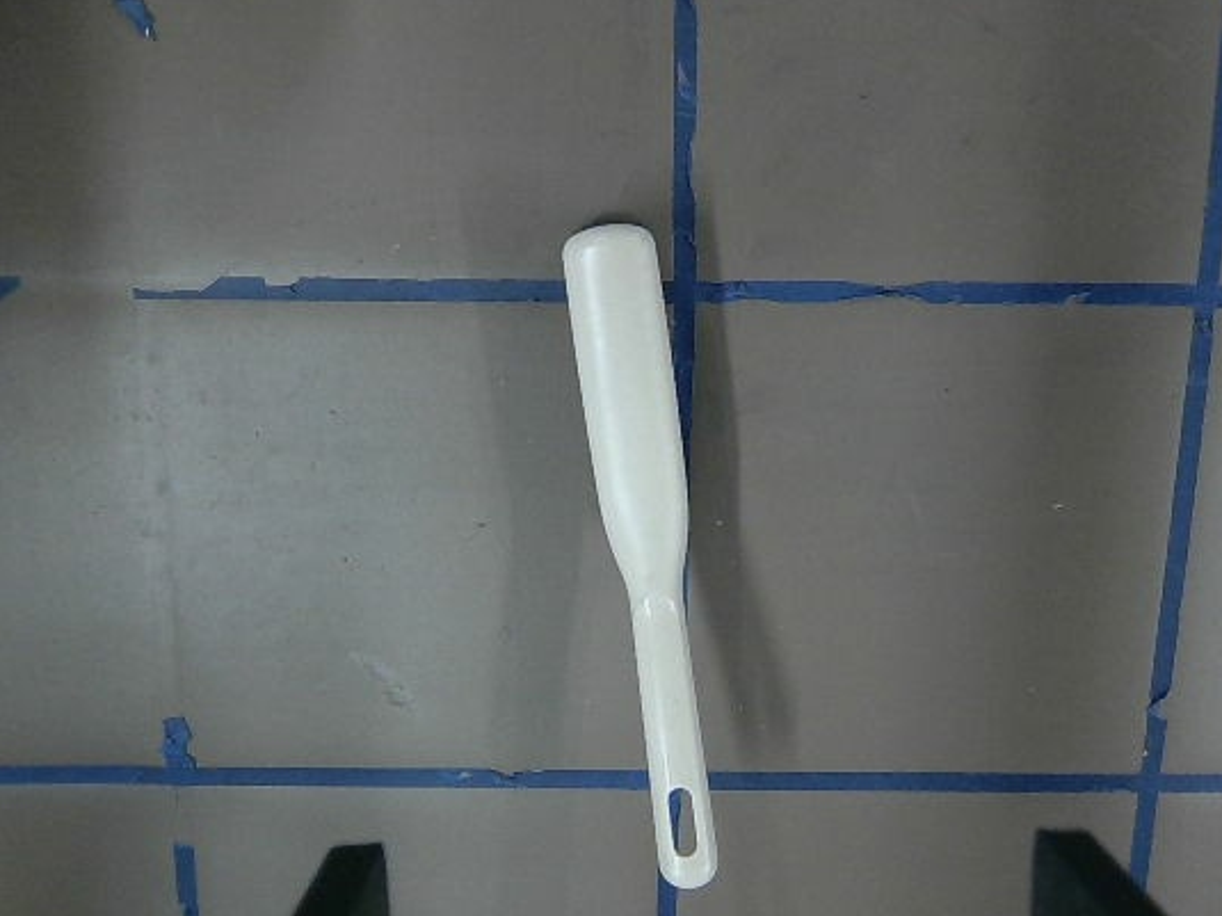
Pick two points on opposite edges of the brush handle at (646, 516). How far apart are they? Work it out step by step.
Physical size: about 28.3 cm
Edges: (605, 226), (699, 884)
Apparent size = sqrt((699 - 605)^2 + (884 - 226)^2) = 665 px
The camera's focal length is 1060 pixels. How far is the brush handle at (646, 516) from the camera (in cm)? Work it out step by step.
Distance = focal length * physical size / apparent size = 1060 * 28.3 / 665 = 45.1 cm
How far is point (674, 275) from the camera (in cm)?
48.0
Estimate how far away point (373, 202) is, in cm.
47.4
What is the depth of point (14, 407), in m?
0.492
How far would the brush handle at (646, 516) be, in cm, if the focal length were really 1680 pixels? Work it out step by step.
Distance = focal length * physical size / apparent size = 1680 * 28.3 / 665 = 71.5 cm
